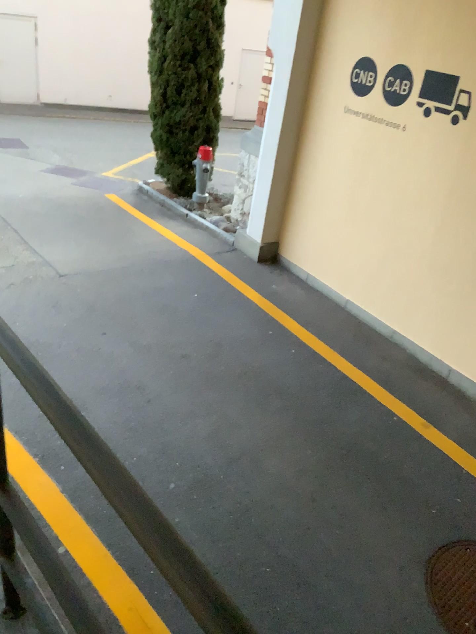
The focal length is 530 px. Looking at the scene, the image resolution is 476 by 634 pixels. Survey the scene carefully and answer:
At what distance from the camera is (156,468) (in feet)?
10.2

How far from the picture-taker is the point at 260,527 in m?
2.85

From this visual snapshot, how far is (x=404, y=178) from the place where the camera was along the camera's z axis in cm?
452

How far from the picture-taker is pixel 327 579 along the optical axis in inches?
104

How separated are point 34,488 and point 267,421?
258cm

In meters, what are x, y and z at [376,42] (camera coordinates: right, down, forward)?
(1.21, -2.33, 4.59)

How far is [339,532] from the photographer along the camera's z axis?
290 cm

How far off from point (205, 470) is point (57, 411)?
2485 millimetres

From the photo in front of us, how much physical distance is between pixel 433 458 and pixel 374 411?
0.53 meters

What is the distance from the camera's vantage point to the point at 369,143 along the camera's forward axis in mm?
4809

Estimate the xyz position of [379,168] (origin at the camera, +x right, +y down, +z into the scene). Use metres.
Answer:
(1.27, -1.27, 4.74)

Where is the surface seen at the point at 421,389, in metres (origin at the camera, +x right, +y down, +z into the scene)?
(1.47, 0.63, 4.21)

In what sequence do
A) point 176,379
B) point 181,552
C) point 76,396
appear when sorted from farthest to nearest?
point 176,379
point 76,396
point 181,552

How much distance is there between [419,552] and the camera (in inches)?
113

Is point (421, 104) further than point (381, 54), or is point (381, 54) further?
point (381, 54)

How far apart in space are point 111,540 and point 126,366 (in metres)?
1.51

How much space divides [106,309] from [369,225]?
2.50 metres

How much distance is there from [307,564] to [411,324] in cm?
261

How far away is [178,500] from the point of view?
291cm

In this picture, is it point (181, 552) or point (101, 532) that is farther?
point (101, 532)

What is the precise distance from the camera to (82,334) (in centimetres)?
420

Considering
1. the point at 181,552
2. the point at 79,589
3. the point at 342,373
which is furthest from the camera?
the point at 342,373
